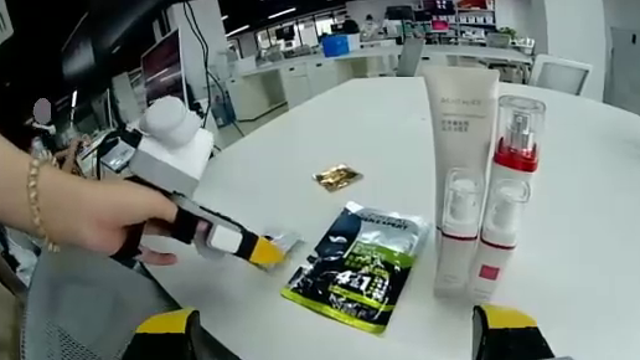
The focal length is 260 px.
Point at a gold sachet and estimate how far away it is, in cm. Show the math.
Pixel: (336, 179)
Endpoints: (321, 184), (356, 170)
Apparent span = √((356 − 321)² + (184 − 170)²) = 38 px
True span ≈ 6.5 cm
Distance = focal length × true span / apparent span = 260 × 6.5 / 38 = 44.5 cm
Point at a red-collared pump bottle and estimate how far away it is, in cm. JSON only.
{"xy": [509, 189], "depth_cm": 14.6}
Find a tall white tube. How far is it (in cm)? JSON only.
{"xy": [459, 134], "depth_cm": 18.7}
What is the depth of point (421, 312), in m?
0.208
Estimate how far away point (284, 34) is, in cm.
483.3
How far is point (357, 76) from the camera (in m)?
2.752
